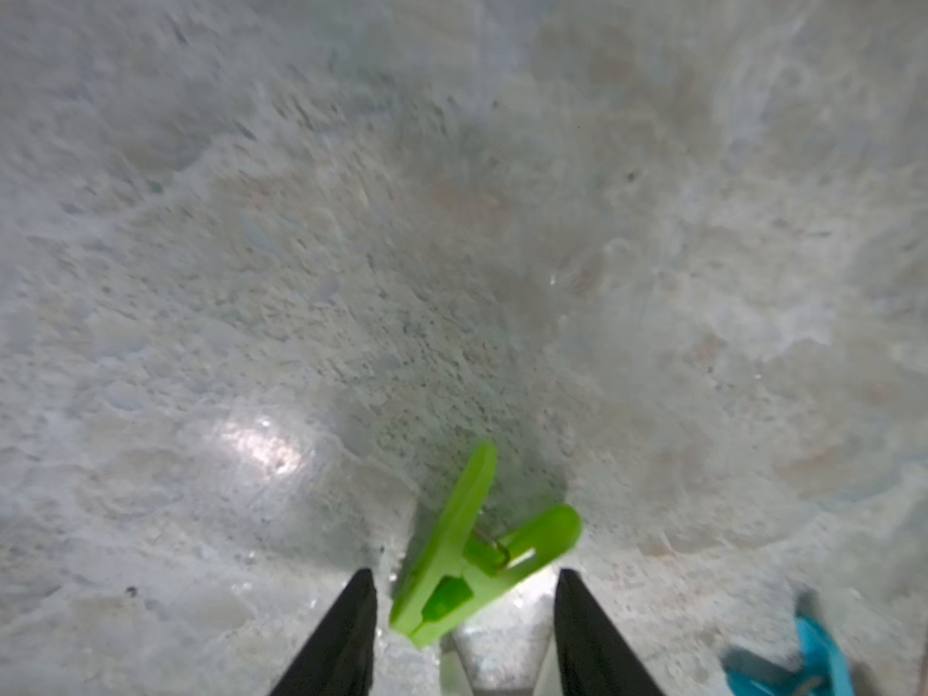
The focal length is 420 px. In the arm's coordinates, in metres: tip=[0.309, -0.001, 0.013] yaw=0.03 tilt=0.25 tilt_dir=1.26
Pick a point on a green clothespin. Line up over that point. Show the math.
Green clothespin: at (465, 570)
Where the gripper would land: (464, 580)
Gap right in the image ≈ 0.000 m
Gap up in the image ≈ 0.003 m
Image right, in the arm's axes = (cos(yaw), sin(yaw)) = (cos(0.03), sin(0.03)) = (1.000, 0.030)
Image up, in the arm's axes = (-sin(yaw), cos(yaw)) = (-0.030, 1.000)
Move = gap right × image right + gap up × image up = 0.000 × (1.000, 0.030) + 0.003 × (-0.030, 1.000) = (0.000, 0.003) m
Target = tip + move = (0.309, -0.001) + (0.000, 0.003) = (0.309, 0.002) m
Distance to move = √(0.000² + 0.003²) = 0.003 m
Already lined up (within 0.02 m)? 0.003 < 0.02, so yes
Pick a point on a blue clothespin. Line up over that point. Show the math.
Blue clothespin: at (819, 690)
Where the gripper would land: (464, 580)
Gap right in the image ≈ 0.099 m
Gap up in the image ≈ -0.045 m
Image right, in the arm's axes = (cos(yaw), sin(yaw)) = (cos(0.03), sin(0.03)) = (1.000, 0.030)
Image up, in the arm's axes = (-sin(yaw), cos(yaw)) = (-0.030, 1.000)
Move = gap right × image right + gap up × image up = 0.099 × (1.000, 0.030) + (-0.045) × (-0.030, 1.000) = (0.100, -0.042) m
Target = tip + move = (0.309, -0.001) + (0.100, -0.042) = (0.409, -0.043) m
Distance to move = √(0.100² + (-0.042)²) = 0.108 m
Already lined up (within 0.02 m)? 0.108 ≥ 0.02, so no
